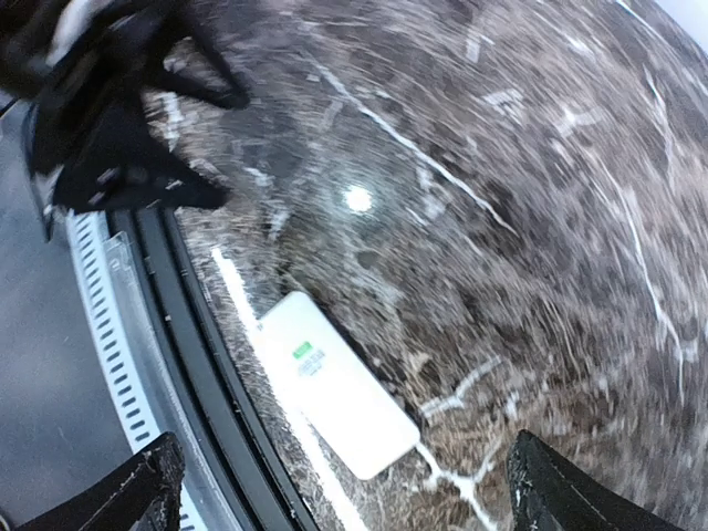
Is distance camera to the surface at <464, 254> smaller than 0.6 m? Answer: yes
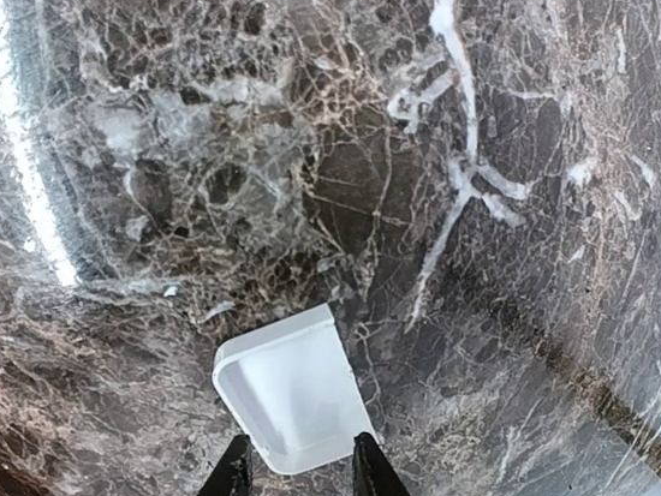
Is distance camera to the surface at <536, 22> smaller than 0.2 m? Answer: yes
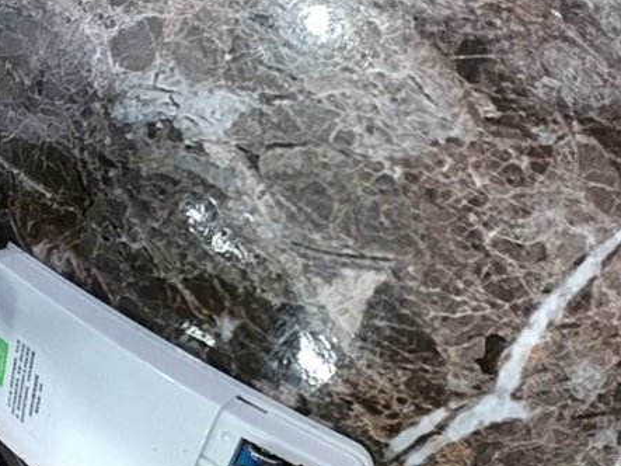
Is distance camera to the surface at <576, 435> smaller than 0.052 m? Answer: no
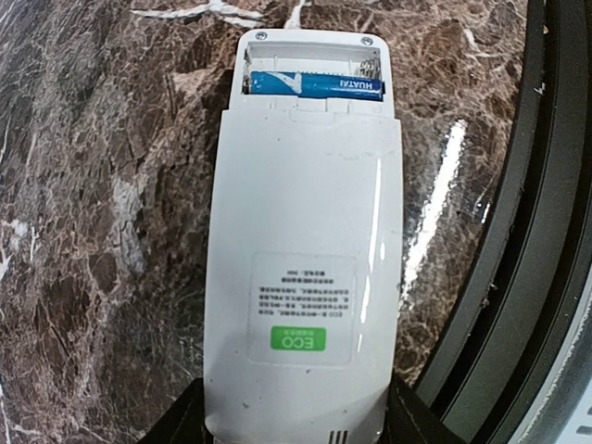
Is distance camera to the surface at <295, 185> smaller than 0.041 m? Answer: no
